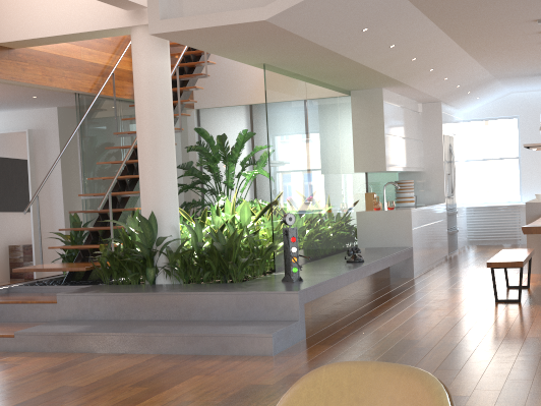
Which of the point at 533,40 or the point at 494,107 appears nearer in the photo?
the point at 533,40

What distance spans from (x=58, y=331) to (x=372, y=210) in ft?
18.0

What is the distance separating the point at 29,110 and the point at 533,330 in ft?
25.2

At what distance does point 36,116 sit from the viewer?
39.0ft

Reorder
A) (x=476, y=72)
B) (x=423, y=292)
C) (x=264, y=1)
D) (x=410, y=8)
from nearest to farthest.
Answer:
(x=264, y=1) → (x=410, y=8) → (x=423, y=292) → (x=476, y=72)

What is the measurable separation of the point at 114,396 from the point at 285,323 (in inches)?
70.4

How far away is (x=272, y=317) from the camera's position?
6.72m

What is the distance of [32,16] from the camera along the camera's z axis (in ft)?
26.5

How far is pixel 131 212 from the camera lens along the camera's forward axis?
926cm

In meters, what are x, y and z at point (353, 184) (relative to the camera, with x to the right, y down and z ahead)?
(1.00, -0.22, 10.91)

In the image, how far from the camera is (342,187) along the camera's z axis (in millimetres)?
10435

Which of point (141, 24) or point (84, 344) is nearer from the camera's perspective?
point (84, 344)

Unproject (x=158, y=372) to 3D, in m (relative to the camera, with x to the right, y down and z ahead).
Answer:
(-0.72, 1.08, 5.71)

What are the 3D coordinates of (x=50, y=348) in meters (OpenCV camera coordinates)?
(-1.65, 1.09, 6.70)

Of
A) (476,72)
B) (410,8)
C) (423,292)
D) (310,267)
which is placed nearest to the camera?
(410,8)

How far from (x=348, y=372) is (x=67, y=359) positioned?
473cm

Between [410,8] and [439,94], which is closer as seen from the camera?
[410,8]

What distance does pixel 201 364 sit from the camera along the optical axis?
591cm

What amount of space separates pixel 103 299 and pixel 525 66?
6.82 m

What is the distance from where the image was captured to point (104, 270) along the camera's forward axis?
7.88m

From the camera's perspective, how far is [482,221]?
607 inches

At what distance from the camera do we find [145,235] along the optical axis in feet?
25.2

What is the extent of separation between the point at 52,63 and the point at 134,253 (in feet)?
8.01
